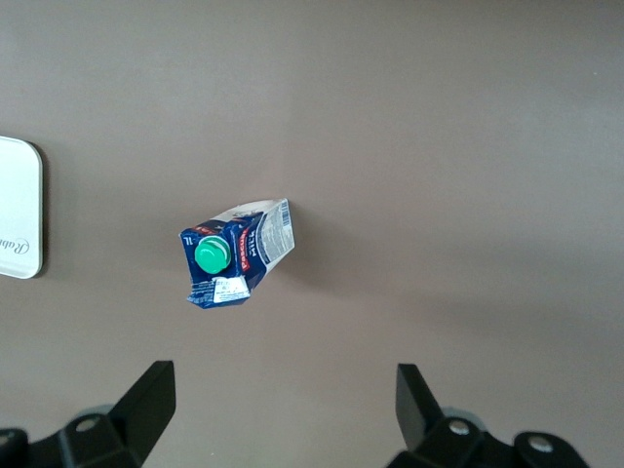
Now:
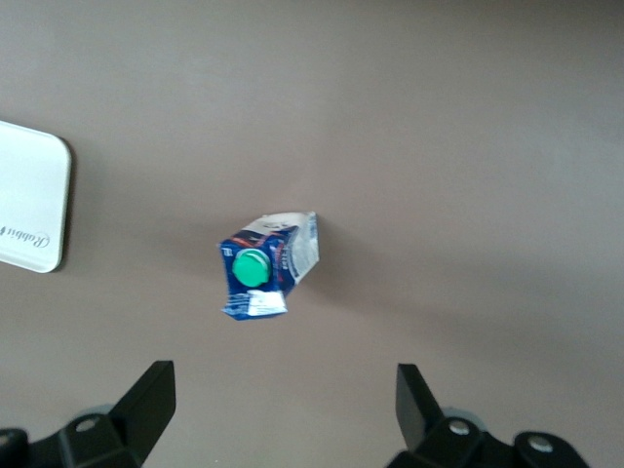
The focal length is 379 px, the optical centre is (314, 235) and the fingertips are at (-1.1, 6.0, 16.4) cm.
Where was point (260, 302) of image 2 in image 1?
[224, 289]
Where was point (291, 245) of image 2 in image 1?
[260, 231]
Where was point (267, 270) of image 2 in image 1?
[227, 256]
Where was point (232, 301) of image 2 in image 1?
[196, 290]
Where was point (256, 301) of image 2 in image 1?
[220, 288]
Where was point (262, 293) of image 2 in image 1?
[226, 280]
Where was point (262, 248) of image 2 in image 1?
[222, 234]
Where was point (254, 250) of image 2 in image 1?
[214, 236]
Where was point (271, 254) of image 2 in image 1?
[231, 240]
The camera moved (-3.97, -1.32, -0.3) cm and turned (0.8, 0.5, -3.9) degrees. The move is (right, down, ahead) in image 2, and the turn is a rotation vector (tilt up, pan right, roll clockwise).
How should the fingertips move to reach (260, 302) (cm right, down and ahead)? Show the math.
Match in image 1: (224, 289)
Lens distortion: small
Corrected for the turn = (224, 289) rotated by (-0.8, -0.5, 3.9) degrees = (217, 288)
Shift in x = 217 - 260 = -43 px
Pixels from centre = 217 - 314 = -97 px
Depth = (focal length * move right - pixels from centre * move ahead) / shift = (379 * (-3.97) - (-97) * (-0.3)) / (-43) = (-1504.63 - 29.1) / (-43) = -1533.73 / (-43) = 35.7 cm
Right of the camera = (x - centre x) * depth / focal length = (260 - 314) * 35.7 / 379 = -5.1 cm
Down from the camera = (y - centre y) * depth / focal length = (302 - 235) * 35.7 / 379 = 6.3 cm
From the fingertips = (right, down, depth) - fingertips = (-5.1, 6.3, 35.7) - (-1.1, 6.0, 16.4) = (-4.0, 0.3, 19.3) cm
Between the fingers? no
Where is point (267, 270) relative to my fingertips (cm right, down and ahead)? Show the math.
Match in image 1: (227, 256)
Lens distortion: small
Corrected for the turn = (227, 256) rotated by (-0.8, -0.5, 3.9) degrees = (222, 255)
Shift in x = 222 - 267 = -45 px
Pixels from centre = 222 - 314 = -92 px
Depth = (focal length * move right - pixels from centre * move ahead) / shift = (379 * (-3.97) - (-92) * (-0.3)) / (-45) = (-1504.63 - 27.6) / (-45) = -1532.23 / (-45) = 34.0 cm
Right of the camera = (x - centre x) * depth / focal length = (267 - 314) * 34.0 / 379 = -4.2 cm
Down from the camera = (y - centre y) * depth / focal length = (270 - 235) * 34.0 / 379 = 3.1 cm
From the fingertips = (right, down, depth) - fingertips = (-4.2, 3.1, 34.0) - (-1.1, 6.0, 16.4) = (-3.1, -2.9, 17.6) cm
Between the fingers? no
